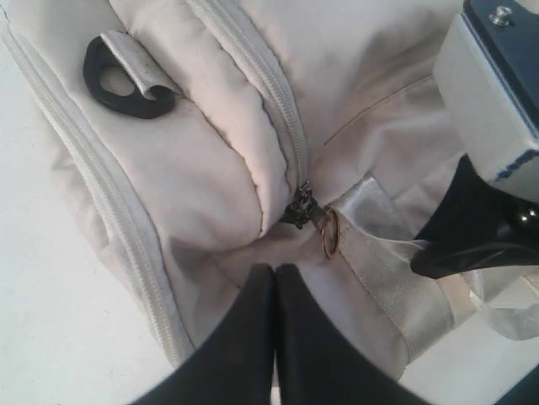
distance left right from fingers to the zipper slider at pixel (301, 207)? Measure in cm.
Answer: right by 1.7 cm
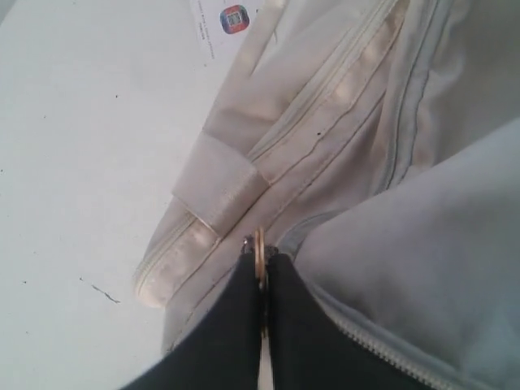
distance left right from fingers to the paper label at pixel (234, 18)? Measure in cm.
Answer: left by 2.3 cm
